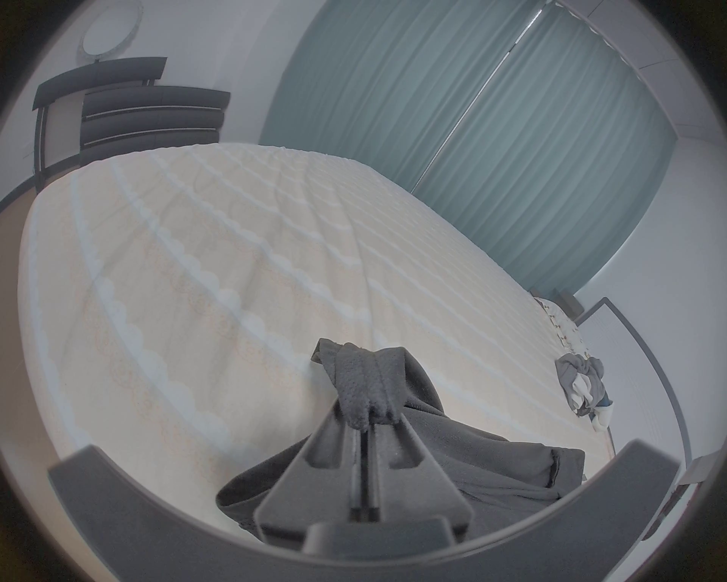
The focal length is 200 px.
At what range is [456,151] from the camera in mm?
1141

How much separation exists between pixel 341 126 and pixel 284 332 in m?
1.798

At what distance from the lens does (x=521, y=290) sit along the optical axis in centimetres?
101.8

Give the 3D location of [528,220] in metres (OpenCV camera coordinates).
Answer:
(1.249, -0.537, 1.163)

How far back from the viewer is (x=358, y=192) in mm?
543

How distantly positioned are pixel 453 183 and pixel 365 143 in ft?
2.438

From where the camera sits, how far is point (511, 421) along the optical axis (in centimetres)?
20.9

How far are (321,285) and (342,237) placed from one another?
11.7 cm

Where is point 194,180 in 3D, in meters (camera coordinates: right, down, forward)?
(-0.250, -0.165, 0.210)

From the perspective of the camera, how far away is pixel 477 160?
111.6cm

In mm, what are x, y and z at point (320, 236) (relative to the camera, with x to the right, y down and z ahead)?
(-60, -77, 265)

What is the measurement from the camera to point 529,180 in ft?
3.362

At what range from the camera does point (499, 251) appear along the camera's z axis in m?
1.365

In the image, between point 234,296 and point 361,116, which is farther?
point 361,116

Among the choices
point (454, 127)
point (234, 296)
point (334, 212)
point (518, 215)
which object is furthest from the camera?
point (518, 215)

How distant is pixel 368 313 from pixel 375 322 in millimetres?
12

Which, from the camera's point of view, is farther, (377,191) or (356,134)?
(356,134)

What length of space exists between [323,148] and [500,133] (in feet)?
4.585

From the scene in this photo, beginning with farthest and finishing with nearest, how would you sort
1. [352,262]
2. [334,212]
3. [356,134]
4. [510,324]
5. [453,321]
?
[356,134] → [510,324] → [334,212] → [453,321] → [352,262]

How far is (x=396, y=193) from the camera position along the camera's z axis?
86.7 cm

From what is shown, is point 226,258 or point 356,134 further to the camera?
point 356,134

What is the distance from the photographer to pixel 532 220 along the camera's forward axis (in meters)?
1.147
